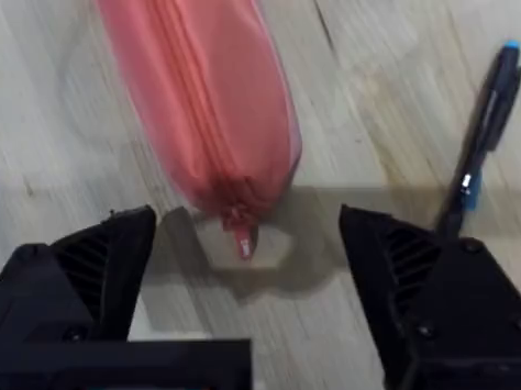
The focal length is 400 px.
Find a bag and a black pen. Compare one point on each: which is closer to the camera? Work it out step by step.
Bag: at (198, 58), depth ≈ 16.1 cm
Black pen: at (500, 89), depth ≈ 21.6 cm
Compare the depths: 16.1 < 21.6
Closer: bag
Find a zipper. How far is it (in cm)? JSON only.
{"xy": [239, 220], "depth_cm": 20.7}
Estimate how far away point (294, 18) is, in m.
0.235
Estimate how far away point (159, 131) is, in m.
0.175
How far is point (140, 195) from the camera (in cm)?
25.2
